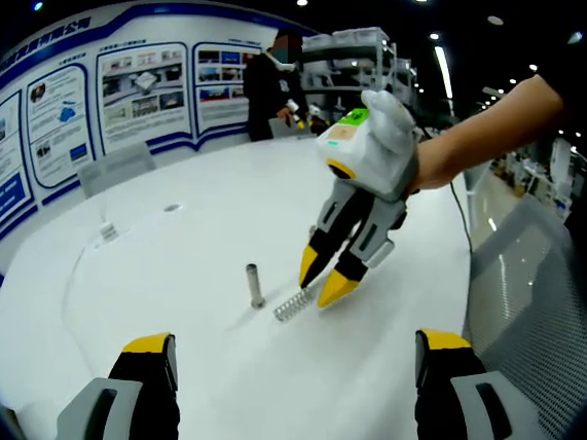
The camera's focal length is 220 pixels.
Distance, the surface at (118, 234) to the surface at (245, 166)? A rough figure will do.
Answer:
0.51m
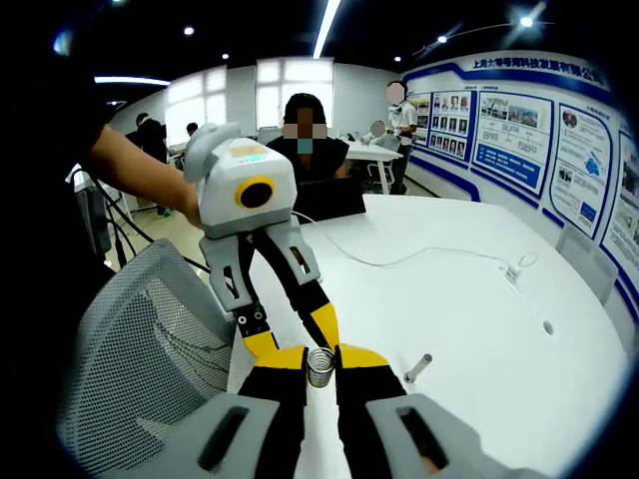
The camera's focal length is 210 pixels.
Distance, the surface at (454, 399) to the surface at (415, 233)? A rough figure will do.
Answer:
0.43m
